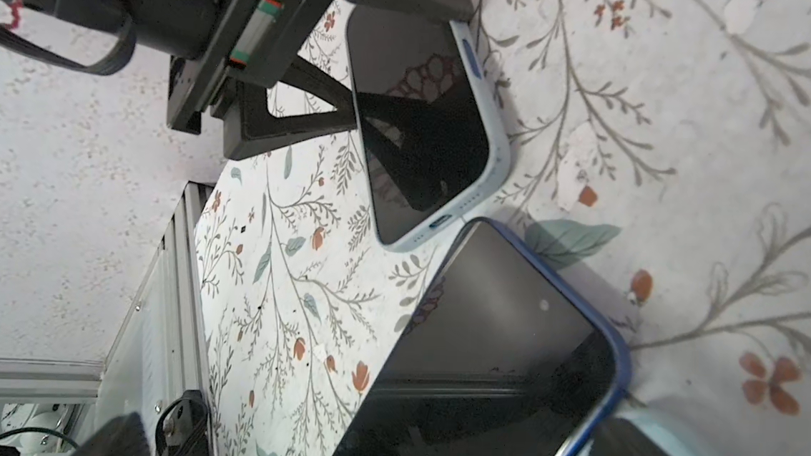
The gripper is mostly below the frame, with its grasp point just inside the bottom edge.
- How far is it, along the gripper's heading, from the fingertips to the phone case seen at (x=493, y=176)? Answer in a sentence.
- The approach-axis offset between the TCP and the phone case seen at (x=493, y=176) is 9.7 cm.
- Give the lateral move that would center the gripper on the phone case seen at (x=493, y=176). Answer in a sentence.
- The horizontal offset in the image from the tool tip to the phone case seen at (x=493, y=176) is 4.7 cm to the right.
